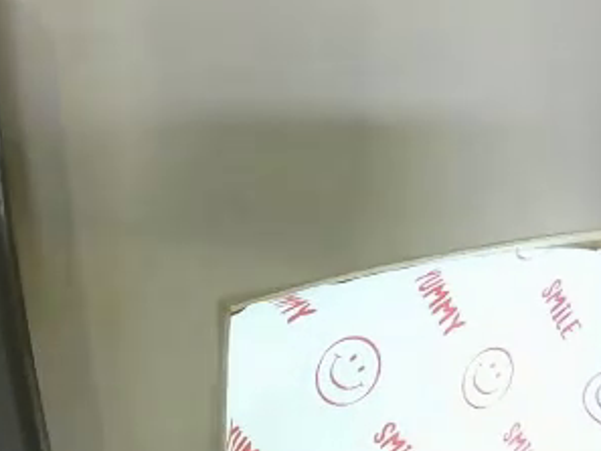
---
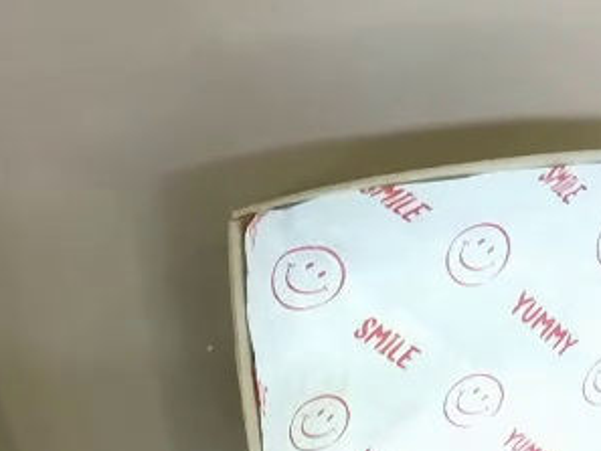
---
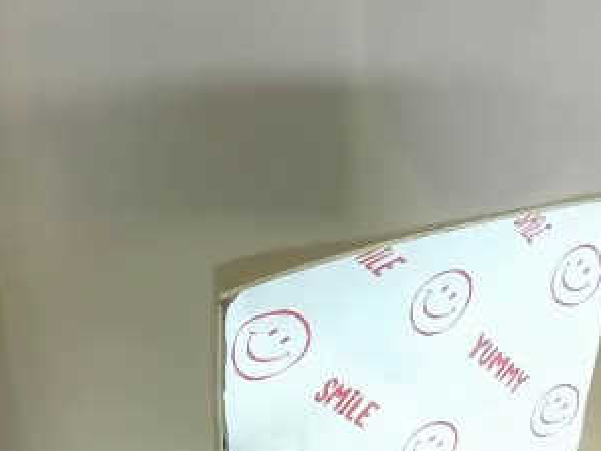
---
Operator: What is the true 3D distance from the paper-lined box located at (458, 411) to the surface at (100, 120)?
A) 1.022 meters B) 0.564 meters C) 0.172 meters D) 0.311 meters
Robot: C
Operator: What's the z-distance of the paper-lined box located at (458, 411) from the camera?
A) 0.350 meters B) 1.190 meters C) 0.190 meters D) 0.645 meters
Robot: C
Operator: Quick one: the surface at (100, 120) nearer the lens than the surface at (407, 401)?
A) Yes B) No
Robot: B
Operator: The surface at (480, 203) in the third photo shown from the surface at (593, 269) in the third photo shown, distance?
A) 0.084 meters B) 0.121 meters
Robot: B
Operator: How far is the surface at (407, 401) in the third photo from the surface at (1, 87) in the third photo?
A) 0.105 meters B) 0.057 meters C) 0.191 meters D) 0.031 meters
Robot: C
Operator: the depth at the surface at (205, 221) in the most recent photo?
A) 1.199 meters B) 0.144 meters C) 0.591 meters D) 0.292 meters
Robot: D
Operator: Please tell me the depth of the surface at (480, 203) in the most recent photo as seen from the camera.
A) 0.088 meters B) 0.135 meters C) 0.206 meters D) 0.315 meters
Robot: D
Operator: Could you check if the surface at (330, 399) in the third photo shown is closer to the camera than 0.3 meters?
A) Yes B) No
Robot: A
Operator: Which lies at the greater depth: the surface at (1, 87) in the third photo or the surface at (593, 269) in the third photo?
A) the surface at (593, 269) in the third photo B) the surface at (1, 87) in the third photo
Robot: B
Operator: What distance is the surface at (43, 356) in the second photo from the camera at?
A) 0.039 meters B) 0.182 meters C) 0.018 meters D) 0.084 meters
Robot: B
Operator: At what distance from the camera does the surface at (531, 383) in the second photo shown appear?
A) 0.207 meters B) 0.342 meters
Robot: A
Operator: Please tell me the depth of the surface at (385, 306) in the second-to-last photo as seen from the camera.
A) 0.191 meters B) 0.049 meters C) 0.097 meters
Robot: A
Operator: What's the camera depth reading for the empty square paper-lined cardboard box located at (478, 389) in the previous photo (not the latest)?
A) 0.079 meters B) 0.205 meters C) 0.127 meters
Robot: B
